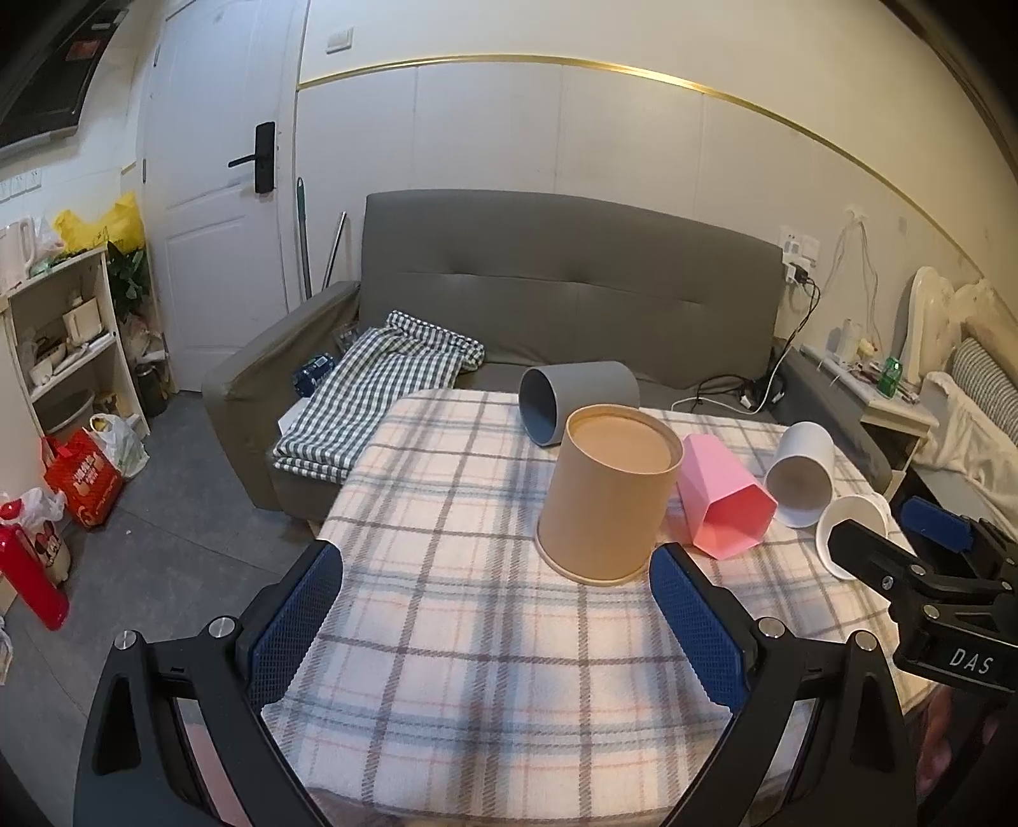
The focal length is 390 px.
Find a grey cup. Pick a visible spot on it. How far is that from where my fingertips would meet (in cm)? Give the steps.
Where the fingertips would meet: pixel (493, 537), depth ~ 13.1 cm
Grey cup: pixel (602, 377), depth ~ 34.4 cm
Forward = object depth - fingertip depth = 34.4 - 13.1 = 21.3 cm
Right of the fingertips ~ 9.9 cm
Down from the fingertips ~ -8.8 cm
Total distance = sqrt(forward**2 + right**2 + down**2) = sqrt(21.3**2 + 9.9**2 + (-8.8)**2) = 25.1 cm
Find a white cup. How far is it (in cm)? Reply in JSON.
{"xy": [800, 478], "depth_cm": 28.8}
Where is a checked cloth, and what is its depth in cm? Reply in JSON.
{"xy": [355, 403], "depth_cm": 72.8}
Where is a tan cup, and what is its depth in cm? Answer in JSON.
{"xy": [613, 481], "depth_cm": 19.6}
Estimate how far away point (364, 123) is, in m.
0.808
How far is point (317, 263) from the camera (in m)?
1.060
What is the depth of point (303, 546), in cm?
84.8
